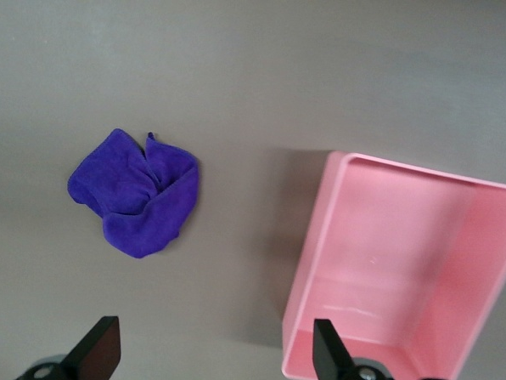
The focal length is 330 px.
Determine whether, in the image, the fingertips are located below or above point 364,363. above
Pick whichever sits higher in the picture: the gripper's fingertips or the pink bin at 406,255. the pink bin at 406,255
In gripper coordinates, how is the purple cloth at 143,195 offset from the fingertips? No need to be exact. left 123 millimeters, up 39 millimeters and forward 304 millimeters
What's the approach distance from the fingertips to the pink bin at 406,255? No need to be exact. 340 millimeters
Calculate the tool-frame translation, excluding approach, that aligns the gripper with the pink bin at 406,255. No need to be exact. right 272 millimeters and down 59 millimeters
